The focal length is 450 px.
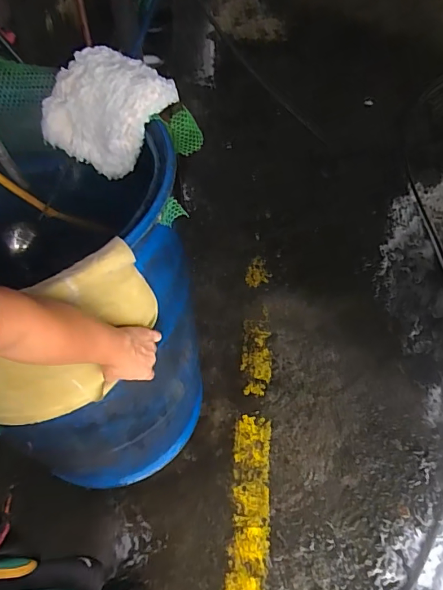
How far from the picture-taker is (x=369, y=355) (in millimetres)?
1501

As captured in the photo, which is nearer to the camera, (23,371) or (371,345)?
(23,371)

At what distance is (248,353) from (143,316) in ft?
2.774

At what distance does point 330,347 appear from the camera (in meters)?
1.524

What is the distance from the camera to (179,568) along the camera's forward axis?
116.3cm

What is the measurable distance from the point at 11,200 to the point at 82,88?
0.946ft

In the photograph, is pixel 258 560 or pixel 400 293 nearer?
pixel 258 560

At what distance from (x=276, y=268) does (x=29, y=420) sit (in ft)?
3.714

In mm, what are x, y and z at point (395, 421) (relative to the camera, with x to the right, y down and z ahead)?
(531, 386, 1375)

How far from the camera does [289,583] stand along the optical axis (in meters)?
1.149

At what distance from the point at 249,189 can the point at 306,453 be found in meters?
1.089

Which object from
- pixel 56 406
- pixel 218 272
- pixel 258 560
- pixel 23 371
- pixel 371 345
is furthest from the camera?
pixel 218 272

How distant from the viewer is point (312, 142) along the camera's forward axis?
1.889m

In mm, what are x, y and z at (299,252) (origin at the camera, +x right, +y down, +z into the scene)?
(305, -167, 1763)

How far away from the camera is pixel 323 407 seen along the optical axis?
1406mm

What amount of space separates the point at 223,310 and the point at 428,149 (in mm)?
1101

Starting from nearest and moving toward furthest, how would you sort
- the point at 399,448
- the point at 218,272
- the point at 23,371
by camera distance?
the point at 23,371, the point at 399,448, the point at 218,272

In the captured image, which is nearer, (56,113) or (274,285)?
(56,113)

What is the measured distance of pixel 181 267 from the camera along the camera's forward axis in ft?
2.671

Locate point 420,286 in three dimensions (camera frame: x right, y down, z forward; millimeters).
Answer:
(730, -32, 1663)

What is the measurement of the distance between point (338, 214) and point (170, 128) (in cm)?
123.5

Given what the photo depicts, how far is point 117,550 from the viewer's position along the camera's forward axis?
3.927 feet

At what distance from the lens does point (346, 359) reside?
1498mm
